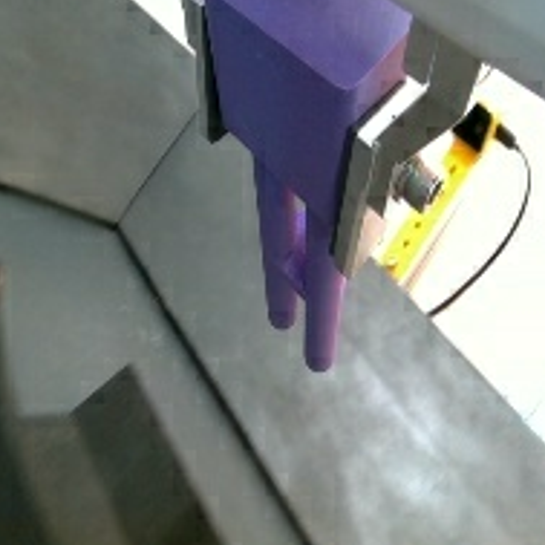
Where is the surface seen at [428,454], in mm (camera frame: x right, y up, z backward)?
(126, -111, -370)

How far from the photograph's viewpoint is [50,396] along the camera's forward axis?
0.266 m

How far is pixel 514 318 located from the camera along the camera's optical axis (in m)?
0.488

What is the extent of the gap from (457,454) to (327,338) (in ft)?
0.767

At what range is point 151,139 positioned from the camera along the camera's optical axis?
0.527 metres

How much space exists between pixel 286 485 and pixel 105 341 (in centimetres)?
16.3

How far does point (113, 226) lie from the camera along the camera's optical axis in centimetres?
48.4

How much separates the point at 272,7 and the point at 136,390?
0.197 metres

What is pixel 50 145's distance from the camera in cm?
41.7

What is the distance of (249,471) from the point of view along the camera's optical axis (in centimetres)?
35.6

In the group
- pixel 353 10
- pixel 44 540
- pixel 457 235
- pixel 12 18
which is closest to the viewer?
pixel 353 10

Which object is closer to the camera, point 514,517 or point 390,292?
point 514,517

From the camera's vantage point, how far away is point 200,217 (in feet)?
1.615

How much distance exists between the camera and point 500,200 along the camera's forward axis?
1.700 ft

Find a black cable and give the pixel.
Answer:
[529, 185]

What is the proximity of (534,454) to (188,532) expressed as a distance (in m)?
0.298

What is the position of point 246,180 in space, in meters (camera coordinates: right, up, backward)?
(-0.030, 0.081, -0.527)
